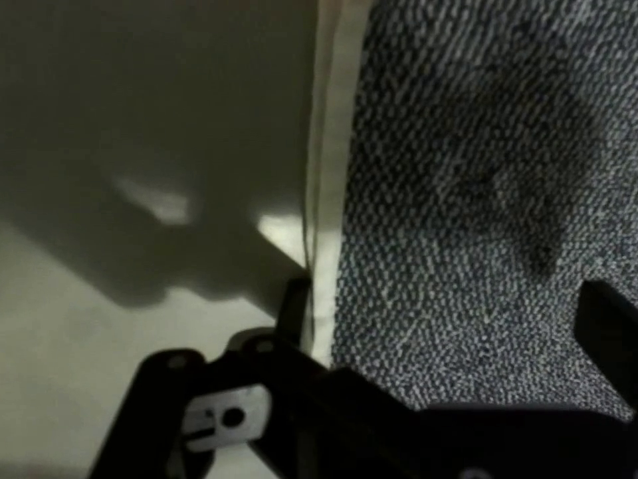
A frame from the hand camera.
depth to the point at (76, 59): 11cm.
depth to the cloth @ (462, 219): 15cm.
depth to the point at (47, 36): 11cm.
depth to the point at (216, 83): 12cm.
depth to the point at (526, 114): 14cm.
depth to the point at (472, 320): 17cm.
